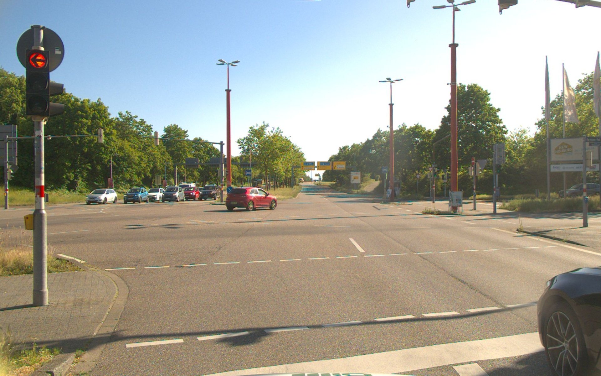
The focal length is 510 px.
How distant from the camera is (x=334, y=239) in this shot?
49.0 ft

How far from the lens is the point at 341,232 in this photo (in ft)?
57.3

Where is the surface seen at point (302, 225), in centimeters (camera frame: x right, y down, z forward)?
(-10, 153, 2022)

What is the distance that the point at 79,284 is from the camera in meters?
8.19

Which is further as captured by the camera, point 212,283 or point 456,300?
point 212,283

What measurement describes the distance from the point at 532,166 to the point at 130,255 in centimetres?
6721

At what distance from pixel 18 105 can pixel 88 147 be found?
66.8 ft

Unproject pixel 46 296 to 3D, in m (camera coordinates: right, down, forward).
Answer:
(-3.37, 1.39, 6.59)

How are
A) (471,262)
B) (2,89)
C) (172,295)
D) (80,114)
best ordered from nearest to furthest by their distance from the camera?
(172,295), (471,262), (80,114), (2,89)

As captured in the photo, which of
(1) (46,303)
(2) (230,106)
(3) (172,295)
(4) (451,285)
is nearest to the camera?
(1) (46,303)

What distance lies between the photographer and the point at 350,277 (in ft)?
29.3

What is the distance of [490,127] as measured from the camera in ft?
222

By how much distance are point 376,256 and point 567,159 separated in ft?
94.1

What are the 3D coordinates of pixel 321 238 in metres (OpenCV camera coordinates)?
(0.49, 1.54, 15.21)

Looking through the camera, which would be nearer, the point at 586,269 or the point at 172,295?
the point at 586,269

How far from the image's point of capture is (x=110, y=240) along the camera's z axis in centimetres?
1454

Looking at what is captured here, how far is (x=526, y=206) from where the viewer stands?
32.0 metres

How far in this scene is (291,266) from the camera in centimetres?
1028

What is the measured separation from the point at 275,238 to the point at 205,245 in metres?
2.50

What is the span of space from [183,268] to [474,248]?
748 centimetres

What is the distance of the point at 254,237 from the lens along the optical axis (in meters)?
15.5

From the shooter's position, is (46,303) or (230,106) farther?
(230,106)

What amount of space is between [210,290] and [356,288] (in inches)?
88.6
